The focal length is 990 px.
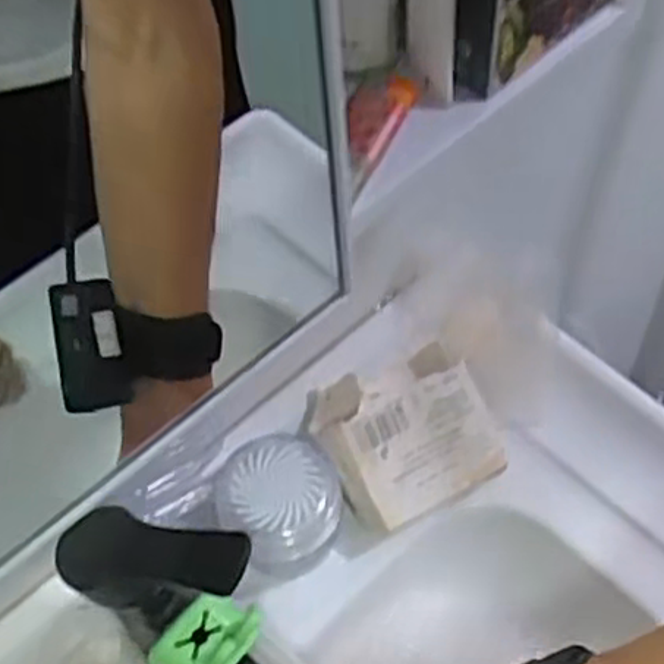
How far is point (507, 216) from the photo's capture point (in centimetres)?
102.2

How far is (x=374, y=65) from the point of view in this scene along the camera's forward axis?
412 millimetres

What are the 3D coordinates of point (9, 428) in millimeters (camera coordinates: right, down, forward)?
(-210, 65, 664)

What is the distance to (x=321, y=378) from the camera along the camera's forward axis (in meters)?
0.605

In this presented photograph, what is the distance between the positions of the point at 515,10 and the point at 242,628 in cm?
29.6

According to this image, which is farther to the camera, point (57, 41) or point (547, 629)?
point (57, 41)

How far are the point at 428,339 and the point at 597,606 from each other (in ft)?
0.649

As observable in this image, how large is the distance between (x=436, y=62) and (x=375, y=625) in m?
0.353

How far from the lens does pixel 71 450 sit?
67.7 centimetres

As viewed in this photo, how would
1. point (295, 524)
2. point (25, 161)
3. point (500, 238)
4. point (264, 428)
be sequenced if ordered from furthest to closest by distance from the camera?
point (500, 238)
point (25, 161)
point (264, 428)
point (295, 524)

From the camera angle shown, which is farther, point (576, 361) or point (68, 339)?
point (576, 361)

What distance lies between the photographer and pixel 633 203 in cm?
106.4

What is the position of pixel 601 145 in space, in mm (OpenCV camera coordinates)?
(260, -178, 960)

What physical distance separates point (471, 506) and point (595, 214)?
560 millimetres

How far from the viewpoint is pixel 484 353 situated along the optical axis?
2.040 feet

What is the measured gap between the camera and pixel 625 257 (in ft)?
3.755

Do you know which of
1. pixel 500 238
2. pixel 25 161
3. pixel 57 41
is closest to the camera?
pixel 57 41

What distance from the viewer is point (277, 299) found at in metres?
0.715

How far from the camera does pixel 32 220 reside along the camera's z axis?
3.131ft

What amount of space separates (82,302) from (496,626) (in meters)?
0.314

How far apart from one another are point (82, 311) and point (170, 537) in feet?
0.555

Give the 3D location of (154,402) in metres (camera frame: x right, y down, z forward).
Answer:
(-0.102, 0.041, 0.581)

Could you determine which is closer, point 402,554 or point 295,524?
point 295,524
